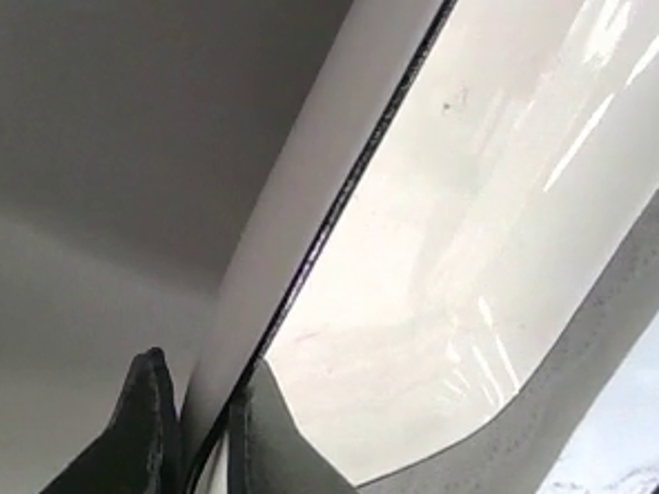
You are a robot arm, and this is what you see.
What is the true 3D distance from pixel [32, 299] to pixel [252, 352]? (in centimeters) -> Best guess: 8.1 cm.
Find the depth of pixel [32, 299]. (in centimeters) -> I'd say 18.0 cm.
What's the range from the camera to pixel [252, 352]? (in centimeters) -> Around 11.8 cm.
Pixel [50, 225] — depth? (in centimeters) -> About 17.5 cm.
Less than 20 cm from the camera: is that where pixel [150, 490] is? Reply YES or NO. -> YES
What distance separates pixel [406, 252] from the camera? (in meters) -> Its depth is about 0.199 m.
